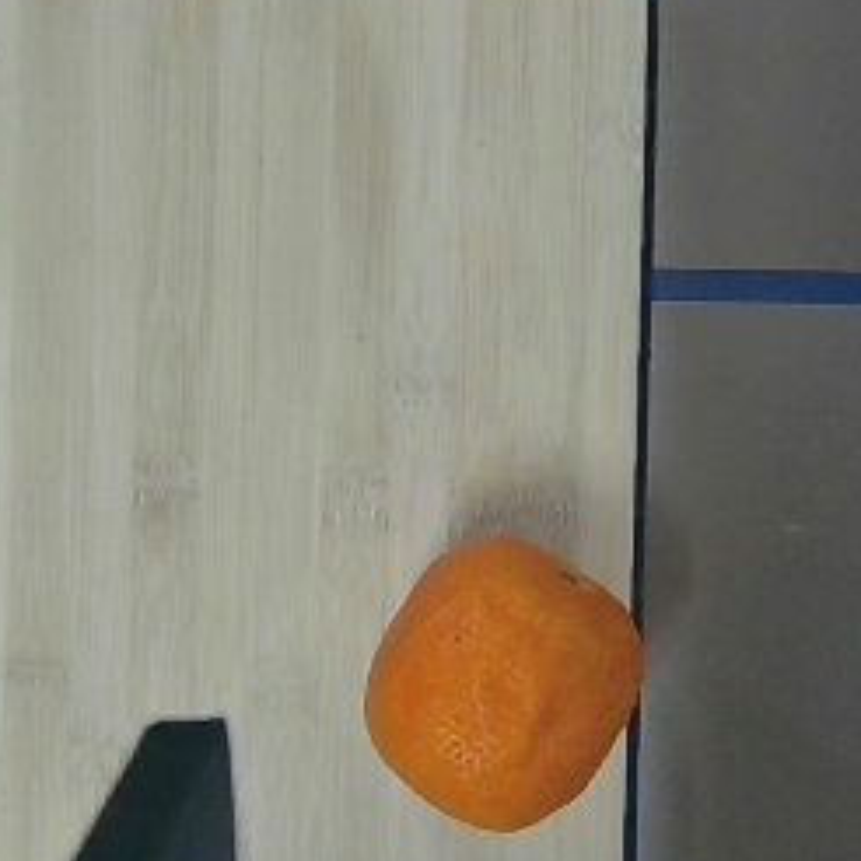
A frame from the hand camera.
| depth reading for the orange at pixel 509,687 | 42.5cm. |
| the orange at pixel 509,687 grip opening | 6.8cm. |
